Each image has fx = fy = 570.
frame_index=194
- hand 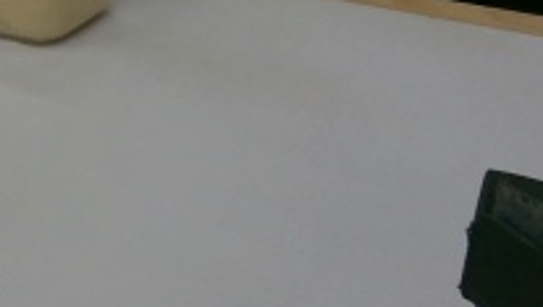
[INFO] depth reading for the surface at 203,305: 19 centimetres
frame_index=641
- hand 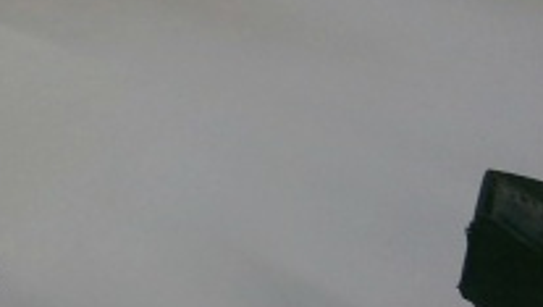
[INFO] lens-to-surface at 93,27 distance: 29 centimetres
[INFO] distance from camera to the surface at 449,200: 22 centimetres
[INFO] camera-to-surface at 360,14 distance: 33 centimetres
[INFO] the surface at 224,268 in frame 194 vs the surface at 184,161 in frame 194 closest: the surface at 224,268 in frame 194
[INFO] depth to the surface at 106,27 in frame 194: 37 centimetres
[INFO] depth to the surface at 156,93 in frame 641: 25 centimetres
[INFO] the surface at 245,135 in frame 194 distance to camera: 28 centimetres
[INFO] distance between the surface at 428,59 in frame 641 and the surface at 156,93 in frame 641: 14 centimetres
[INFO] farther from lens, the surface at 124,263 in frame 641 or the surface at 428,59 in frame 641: the surface at 428,59 in frame 641
